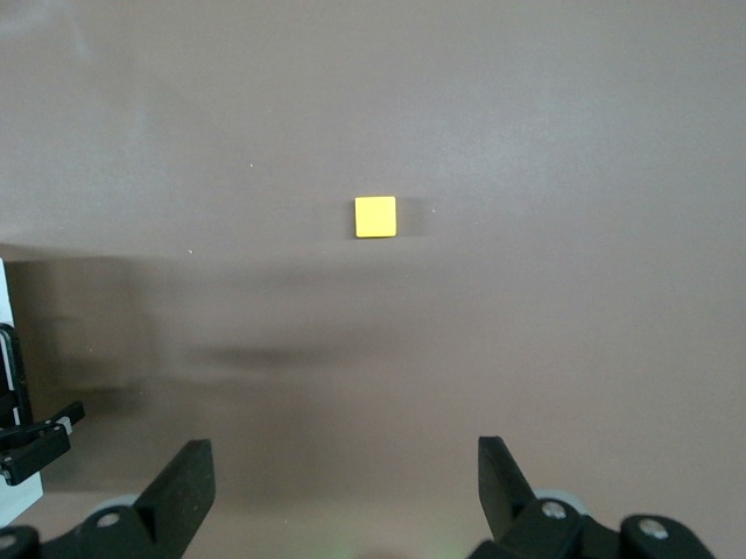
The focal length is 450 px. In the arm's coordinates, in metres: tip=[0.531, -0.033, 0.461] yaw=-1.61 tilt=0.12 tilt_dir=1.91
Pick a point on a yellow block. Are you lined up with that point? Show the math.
Yellow block: pixel (375, 214)
Where the gripper would land: (401, 270)
Gap right in the picture ≈ -0.032 m
Gap up in the picture ≈ 0.077 m
Picture right, in the arm's axes = (cos(yaw), sin(yaw)) = (cos(-1.61), sin(-1.61)) = (-0.039, -0.999)
Picture up, in the arm's axes = (-sin(yaw), cos(yaw)) = (0.999, -0.039)
Move = gap right × picture right + gap up × picture up = -0.032 × (-0.039, -0.999) + 0.077 × (0.999, -0.039) = (0.078, 0.029) m
New position = tip + move = (0.531, -0.033) + (0.078, 0.029) = (0.609, -0.004) m
Distance to move = √(0.078² + 0.029²) = 0.083 m
Lined up (within 0.02 m)? 0.083 ≥ 0.02, so no
